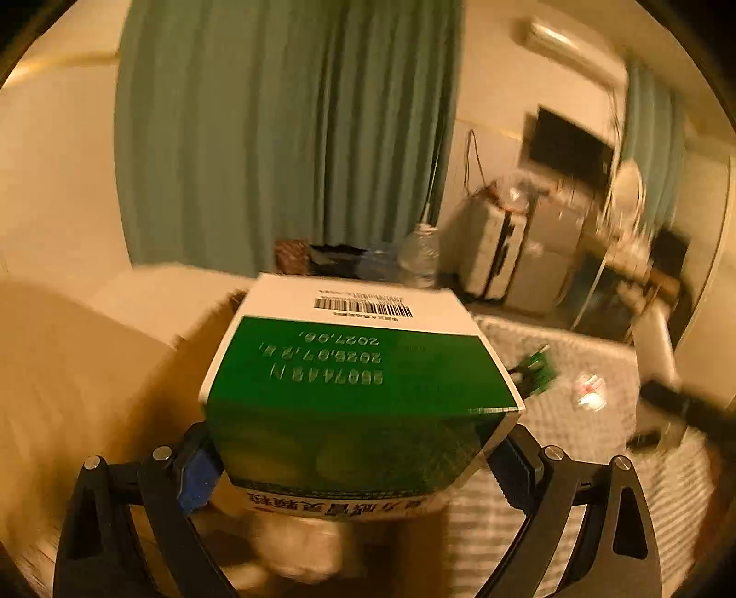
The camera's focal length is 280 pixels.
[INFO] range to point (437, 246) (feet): 5.0
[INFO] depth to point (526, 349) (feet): 1.4
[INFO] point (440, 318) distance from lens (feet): 0.3
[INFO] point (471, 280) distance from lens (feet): 5.4
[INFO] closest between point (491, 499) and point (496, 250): point (491, 499)
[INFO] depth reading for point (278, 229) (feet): 5.4
